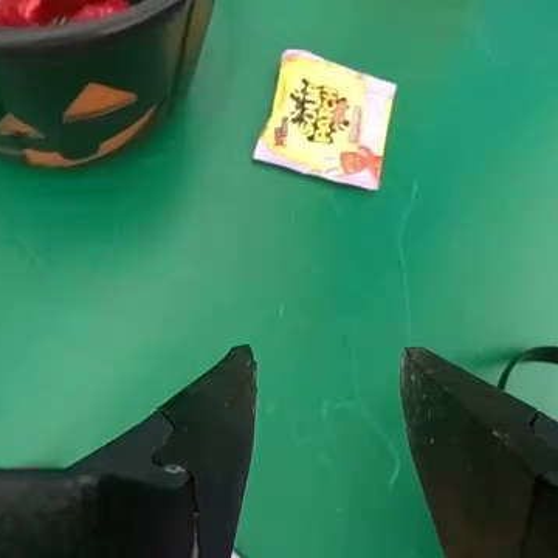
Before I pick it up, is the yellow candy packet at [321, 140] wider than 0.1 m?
no

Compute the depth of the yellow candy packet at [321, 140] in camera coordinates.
~317 mm

